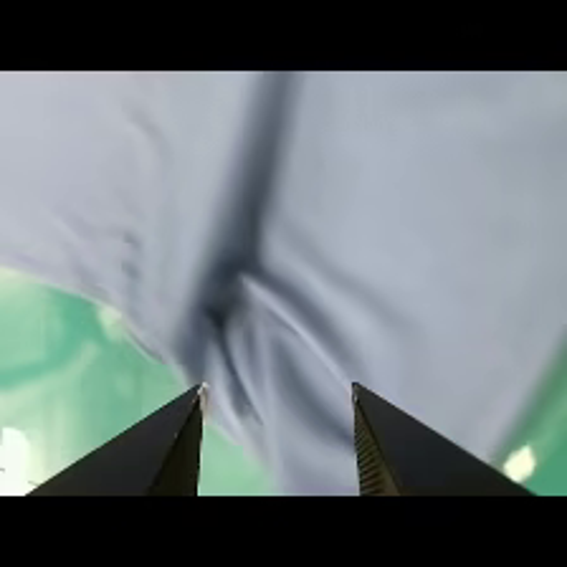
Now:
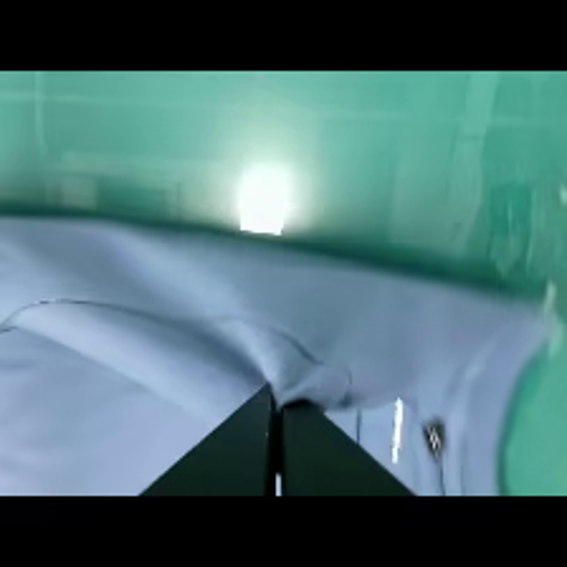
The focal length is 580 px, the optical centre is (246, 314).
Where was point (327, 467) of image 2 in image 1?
on the gripper
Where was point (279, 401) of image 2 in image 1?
on the gripper
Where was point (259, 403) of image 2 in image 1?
on the gripper
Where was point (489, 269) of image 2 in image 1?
out of view
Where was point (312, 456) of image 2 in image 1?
on the gripper
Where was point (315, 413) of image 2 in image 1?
on the gripper
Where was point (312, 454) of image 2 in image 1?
on the gripper
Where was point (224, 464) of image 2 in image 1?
on the gripper
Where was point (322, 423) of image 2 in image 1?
on the gripper
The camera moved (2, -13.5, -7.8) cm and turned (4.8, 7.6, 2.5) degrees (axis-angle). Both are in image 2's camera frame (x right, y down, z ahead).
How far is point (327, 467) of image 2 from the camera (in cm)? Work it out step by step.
In image 1: it moves with the camera, so can't triangulate
Depth ≈ 11.3 cm
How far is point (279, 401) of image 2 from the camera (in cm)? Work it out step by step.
In image 1: it moves with the camera, so can't triangulate
Depth ≈ 15.5 cm
